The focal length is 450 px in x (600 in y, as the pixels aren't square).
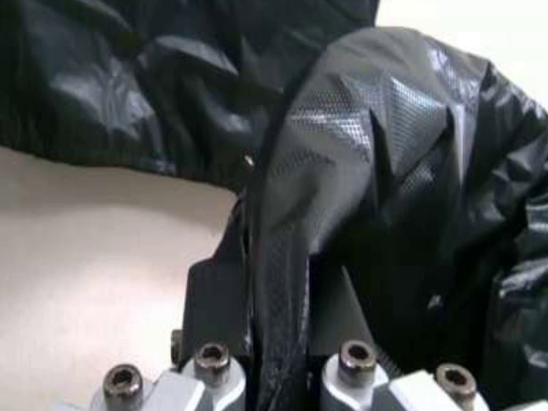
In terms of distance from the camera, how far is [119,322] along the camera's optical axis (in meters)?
0.413

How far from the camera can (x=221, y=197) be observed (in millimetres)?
443

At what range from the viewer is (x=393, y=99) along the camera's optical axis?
5.60 inches

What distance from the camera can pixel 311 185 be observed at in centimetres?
12.3

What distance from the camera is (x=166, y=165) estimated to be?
0.363 m

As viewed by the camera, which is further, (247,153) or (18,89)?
(247,153)

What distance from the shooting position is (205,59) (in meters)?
0.357

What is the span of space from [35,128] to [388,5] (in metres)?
0.368

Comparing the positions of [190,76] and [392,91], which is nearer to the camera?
[392,91]

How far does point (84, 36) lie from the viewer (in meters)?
0.299

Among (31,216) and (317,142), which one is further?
(31,216)

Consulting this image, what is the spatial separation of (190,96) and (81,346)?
0.669ft

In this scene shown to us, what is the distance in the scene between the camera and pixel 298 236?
11.7 centimetres

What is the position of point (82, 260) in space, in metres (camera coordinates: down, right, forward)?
(0.037, -0.172, 0.383)

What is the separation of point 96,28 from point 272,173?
23.1 centimetres

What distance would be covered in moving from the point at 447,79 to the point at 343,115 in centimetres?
4.9

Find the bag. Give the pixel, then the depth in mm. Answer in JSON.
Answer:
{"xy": [437, 190], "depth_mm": 160}

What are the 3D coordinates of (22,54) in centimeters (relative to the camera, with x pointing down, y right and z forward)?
(-7.4, -16.3, 27.7)
